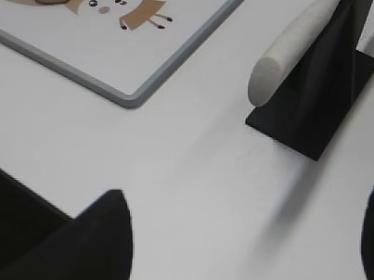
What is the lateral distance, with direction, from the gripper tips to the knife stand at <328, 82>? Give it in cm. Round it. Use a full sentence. The horizontal offset in the image from the tool tip to the knife stand at <328, 82> is 8 cm right.
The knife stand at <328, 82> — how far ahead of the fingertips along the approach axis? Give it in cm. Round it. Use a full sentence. Along the tool axis, the knife stand at <328, 82> sits beyond the tool tip by 31 cm.
